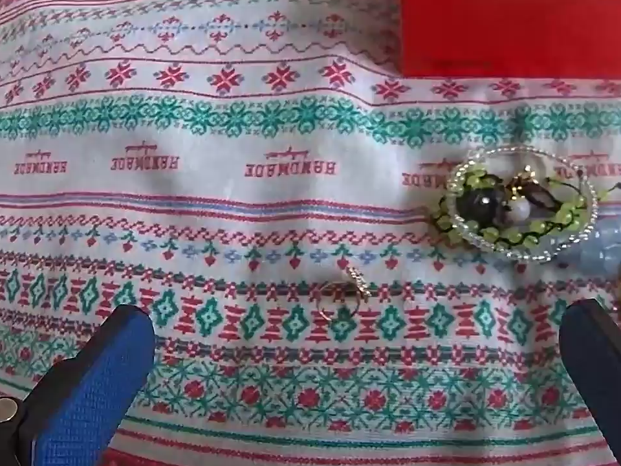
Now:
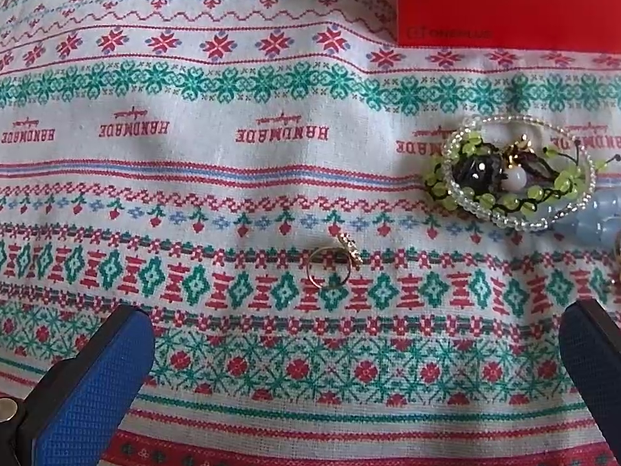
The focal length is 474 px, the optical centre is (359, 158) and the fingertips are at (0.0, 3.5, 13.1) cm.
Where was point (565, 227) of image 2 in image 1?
[568, 256]
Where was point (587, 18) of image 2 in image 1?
[588, 46]
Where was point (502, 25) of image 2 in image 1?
[505, 55]
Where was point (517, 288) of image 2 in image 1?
[521, 318]
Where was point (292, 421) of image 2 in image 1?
[305, 448]
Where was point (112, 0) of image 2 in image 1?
[119, 32]
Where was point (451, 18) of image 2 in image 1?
[454, 51]
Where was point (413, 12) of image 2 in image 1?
[417, 46]
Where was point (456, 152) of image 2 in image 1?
[460, 185]
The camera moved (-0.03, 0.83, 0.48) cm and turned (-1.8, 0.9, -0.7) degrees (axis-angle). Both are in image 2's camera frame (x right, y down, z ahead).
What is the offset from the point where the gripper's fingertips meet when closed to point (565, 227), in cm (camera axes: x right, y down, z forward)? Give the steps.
Match in image 1: (568, 256)
Lens distortion: too large to triangulate
Depth ≈ 18.3 cm
Right of the camera ≈ 8.6 cm
Down from the camera ≈ 2.9 cm
From the fingertips = (right, down, depth) - fingertips = (8.6, 2.9, 18.3) - (0.0, 3.5, 13.1) = (8.6, -0.6, 5.2) cm
Is that point where the fingertips would close? no
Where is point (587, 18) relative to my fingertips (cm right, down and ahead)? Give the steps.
Match in image 1: (588, 46)
Lens distortion: too large to triangulate
Depth ≈ 21.0 cm
Right of the camera ≈ 11.4 cm
Down from the camera ≈ -7.0 cm
From the fingertips = (right, down, depth) - fingertips = (11.4, -7.0, 21.0) - (0.0, 3.5, 13.1) = (11.4, -10.5, 7.9) cm
Is that point where the fingertips would close? no
